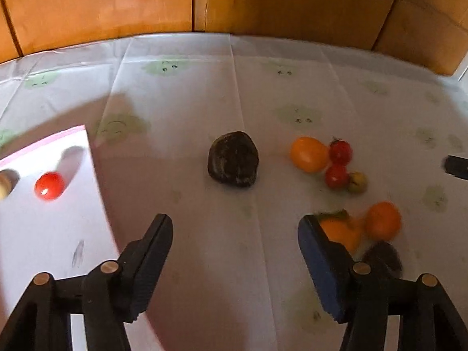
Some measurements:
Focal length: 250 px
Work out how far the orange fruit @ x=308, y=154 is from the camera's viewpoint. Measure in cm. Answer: Approx. 24 cm.
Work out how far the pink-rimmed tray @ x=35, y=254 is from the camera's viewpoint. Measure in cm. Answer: Approx. 16 cm.
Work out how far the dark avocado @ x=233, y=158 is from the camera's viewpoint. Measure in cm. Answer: Approx. 22 cm.
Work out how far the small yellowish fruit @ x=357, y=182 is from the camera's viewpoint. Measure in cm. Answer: Approx. 23 cm.
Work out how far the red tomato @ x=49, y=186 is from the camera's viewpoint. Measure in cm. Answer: Approx. 18 cm.
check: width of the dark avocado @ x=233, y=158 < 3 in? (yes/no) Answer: Yes.
